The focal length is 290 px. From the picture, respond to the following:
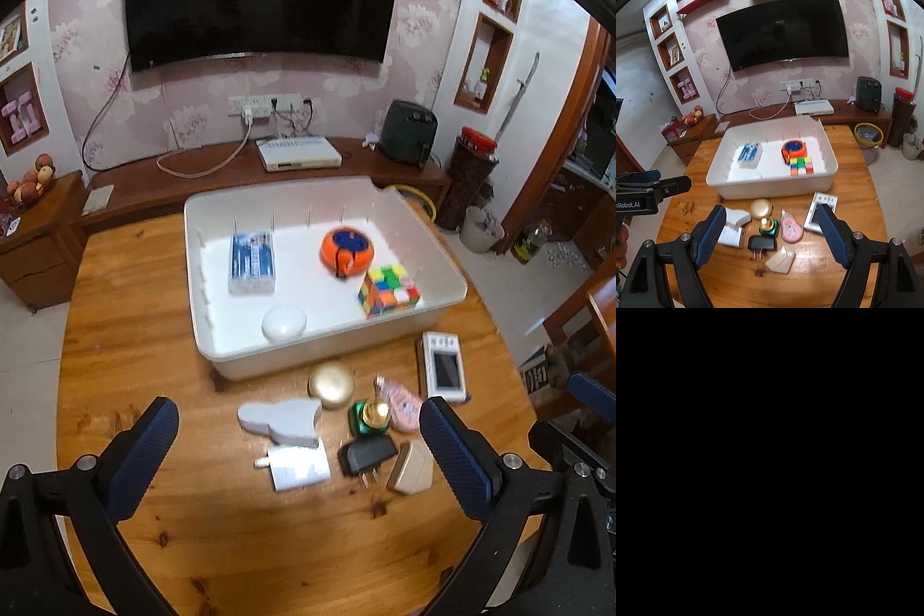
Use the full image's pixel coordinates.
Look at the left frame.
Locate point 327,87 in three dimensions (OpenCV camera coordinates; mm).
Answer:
(102, -1016, 1058)

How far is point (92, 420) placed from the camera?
0.254 m

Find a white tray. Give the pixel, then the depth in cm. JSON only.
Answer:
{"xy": [451, 280], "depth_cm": 33.6}

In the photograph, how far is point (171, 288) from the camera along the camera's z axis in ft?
1.208

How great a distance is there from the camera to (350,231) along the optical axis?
415mm

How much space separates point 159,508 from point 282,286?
0.313 meters

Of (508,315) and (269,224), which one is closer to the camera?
(269,224)

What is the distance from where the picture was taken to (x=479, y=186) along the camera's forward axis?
124.3 centimetres

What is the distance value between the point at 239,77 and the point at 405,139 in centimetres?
77.5

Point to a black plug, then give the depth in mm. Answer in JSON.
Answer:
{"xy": [367, 454], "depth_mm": 261}

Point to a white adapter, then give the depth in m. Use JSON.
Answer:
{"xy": [298, 466], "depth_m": 0.245}

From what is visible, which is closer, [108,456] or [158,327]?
[108,456]

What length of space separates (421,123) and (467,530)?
1.384 metres

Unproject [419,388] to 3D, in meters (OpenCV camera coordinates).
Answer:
(0.138, 0.098, 0.330)

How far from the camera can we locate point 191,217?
1.147 feet

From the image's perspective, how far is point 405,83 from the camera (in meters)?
1.085

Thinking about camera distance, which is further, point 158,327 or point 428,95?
point 428,95

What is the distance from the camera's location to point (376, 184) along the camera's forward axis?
45.27 inches

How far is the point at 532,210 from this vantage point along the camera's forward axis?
123.4 cm

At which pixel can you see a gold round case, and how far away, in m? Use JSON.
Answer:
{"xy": [331, 385], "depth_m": 0.305}

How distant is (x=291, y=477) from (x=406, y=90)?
64.22 inches

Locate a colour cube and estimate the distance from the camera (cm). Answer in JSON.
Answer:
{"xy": [389, 290], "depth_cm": 33.5}

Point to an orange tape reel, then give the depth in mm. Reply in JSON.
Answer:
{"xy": [346, 250], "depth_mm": 387}
